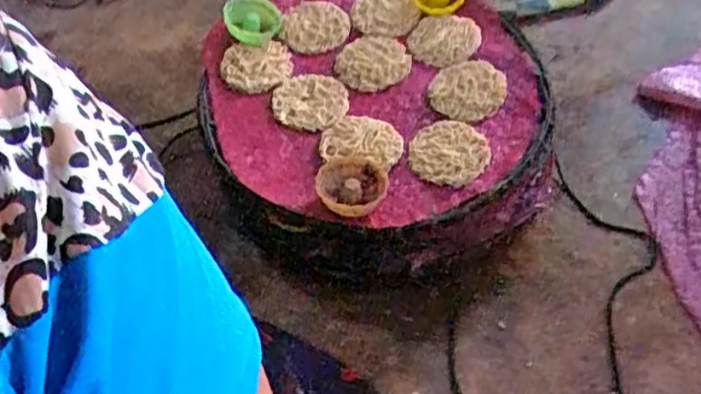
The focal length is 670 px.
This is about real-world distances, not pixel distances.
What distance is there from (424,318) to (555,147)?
0.692 feet

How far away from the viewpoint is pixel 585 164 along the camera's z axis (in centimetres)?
69.8

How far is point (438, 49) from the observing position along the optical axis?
0.687 meters

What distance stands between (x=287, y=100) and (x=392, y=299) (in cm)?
22.1

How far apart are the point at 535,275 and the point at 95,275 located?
55.5cm

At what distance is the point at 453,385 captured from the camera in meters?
0.595

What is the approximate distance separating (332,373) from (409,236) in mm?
138

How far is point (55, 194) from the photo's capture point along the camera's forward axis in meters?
0.180

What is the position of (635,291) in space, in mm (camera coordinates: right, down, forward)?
(272, 90, 641)

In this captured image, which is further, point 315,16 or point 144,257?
point 315,16

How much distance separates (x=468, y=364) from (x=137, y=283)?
45.1cm

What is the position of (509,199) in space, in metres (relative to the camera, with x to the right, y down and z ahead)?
(0.148, 0.003, 0.626)

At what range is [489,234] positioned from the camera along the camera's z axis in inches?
24.30

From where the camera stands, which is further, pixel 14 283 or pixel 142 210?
pixel 142 210

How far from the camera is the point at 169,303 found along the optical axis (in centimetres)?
22.0

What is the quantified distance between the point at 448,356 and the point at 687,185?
1.032 ft

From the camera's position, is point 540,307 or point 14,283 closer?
point 14,283

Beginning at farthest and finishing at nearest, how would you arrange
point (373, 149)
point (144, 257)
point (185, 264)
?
point (373, 149), point (185, 264), point (144, 257)

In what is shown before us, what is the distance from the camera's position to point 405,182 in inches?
23.73

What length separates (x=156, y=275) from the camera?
8.35 inches

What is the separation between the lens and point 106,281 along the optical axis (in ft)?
0.617

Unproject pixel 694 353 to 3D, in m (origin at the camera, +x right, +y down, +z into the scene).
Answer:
(0.306, 0.139, 0.597)

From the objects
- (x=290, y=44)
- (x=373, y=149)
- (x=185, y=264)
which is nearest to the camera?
(x=185, y=264)
